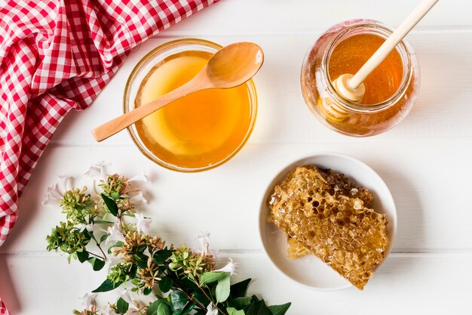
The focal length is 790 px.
Q1. How wide must the gripper open to fit around the white ceramic plate at (310, 263)?
[A] 0.107 m [B] 0.066 m
A1. A

Q2. Determine the physical width of the plate rim at (265, 222).
[A] 0.106 m [B] 0.067 m
A2. A

Q3. distance camera the white ceramic plate at (310, 263)
[A] 0.162 m [B] 0.623 m [C] 0.317 m [D] 1.224 m
A3. B

Q4. What is the longest dimension of the wooden spoon at (209, 77)?
[A] 0.088 m [B] 0.223 m [C] 0.355 m [D] 0.141 m
A4. D

